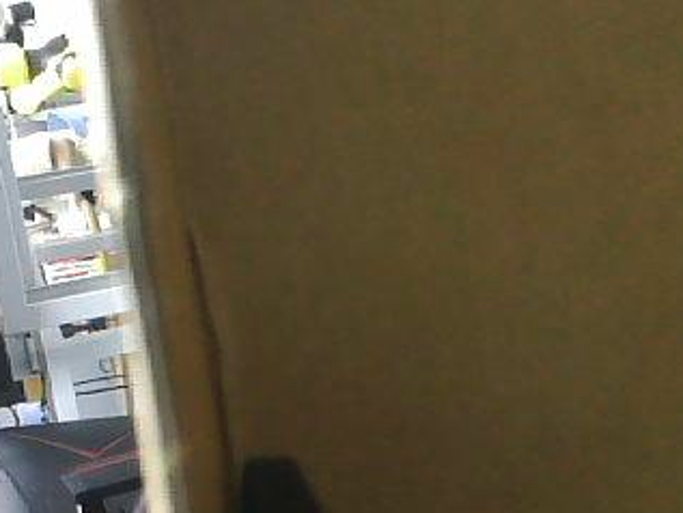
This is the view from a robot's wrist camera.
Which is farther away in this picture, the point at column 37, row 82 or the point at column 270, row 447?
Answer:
the point at column 37, row 82
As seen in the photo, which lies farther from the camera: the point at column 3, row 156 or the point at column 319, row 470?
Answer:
the point at column 3, row 156
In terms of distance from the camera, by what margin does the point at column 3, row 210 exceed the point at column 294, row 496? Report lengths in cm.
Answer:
123 cm
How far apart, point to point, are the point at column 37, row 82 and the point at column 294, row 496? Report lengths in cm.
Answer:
212 cm
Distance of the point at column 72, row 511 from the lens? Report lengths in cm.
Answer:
113 cm
